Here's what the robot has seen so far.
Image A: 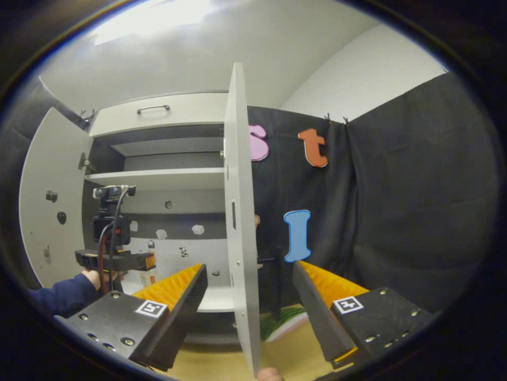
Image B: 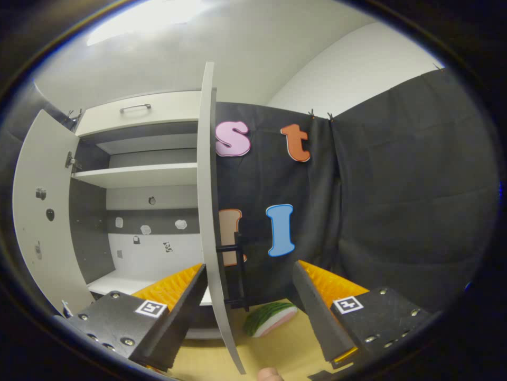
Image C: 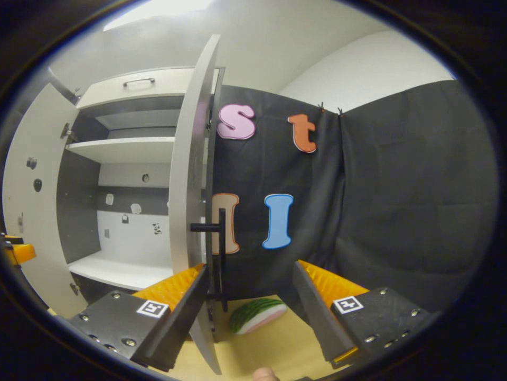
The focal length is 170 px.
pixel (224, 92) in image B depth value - 181.8 cm
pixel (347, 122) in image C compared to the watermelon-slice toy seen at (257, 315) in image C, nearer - the watermelon-slice toy seen at (257, 315) in image C
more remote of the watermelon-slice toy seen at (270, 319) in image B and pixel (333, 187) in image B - pixel (333, 187) in image B
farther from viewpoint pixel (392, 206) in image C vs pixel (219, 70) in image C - pixel (392, 206) in image C
